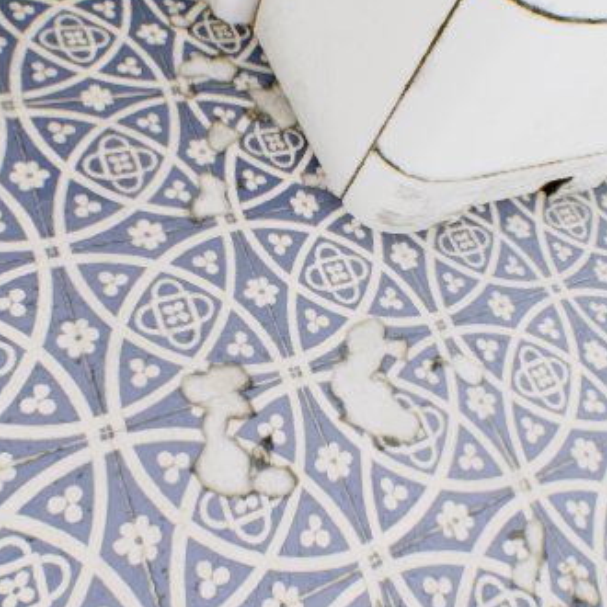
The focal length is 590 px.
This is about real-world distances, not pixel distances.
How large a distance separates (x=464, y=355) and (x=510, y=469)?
0.99 ft

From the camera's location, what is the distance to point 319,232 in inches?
63.0

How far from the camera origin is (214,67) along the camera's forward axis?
69.2 inches

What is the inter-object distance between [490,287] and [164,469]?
1.03 metres

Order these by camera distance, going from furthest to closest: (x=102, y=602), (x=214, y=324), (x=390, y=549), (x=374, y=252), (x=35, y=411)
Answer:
(x=374, y=252) → (x=214, y=324) → (x=390, y=549) → (x=35, y=411) → (x=102, y=602)

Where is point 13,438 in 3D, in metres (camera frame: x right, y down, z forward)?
(-0.57, 0.27, 1.15)

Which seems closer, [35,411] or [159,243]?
[35,411]

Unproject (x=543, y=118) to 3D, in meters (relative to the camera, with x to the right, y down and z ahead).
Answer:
(0.56, -0.43, 1.38)

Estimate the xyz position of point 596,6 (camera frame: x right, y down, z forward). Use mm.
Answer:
(526, -534, 1065)

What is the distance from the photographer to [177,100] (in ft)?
5.44

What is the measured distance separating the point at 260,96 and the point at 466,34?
0.77 m

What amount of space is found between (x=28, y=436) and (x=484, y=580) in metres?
1.02

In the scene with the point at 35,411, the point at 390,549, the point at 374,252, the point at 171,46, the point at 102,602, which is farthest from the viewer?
the point at 171,46

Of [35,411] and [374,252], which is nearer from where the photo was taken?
[35,411]

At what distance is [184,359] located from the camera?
1.32 metres

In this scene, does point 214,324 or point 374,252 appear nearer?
point 214,324

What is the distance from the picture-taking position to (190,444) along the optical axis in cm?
125

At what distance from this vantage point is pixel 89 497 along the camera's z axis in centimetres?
114

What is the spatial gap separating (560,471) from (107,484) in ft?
3.57

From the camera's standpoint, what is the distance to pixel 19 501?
1.10 meters

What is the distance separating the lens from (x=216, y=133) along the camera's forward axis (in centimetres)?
165

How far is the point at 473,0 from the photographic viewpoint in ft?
3.61

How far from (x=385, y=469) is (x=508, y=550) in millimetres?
338
